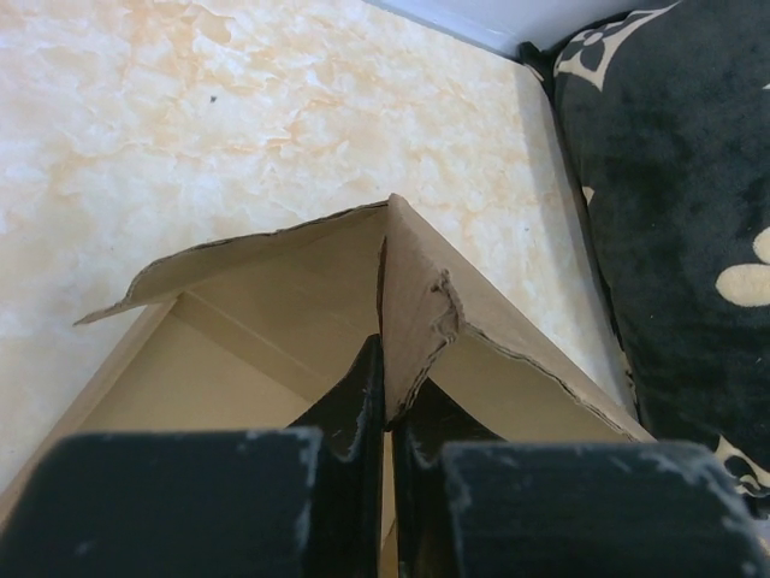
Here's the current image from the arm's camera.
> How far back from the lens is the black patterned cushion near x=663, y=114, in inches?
18.5 inches
